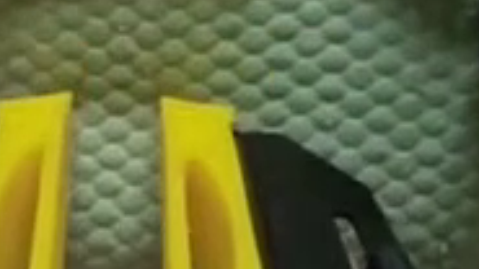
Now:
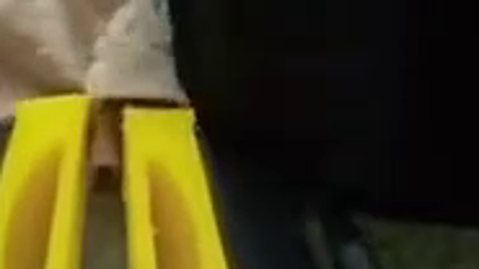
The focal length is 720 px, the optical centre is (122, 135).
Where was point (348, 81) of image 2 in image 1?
out of view
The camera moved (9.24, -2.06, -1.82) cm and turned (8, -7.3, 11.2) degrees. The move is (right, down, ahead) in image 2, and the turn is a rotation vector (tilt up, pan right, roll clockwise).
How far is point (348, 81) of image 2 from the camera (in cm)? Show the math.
Same point in image 1: out of view, so can't triangulate
Depth: about 12.0 cm
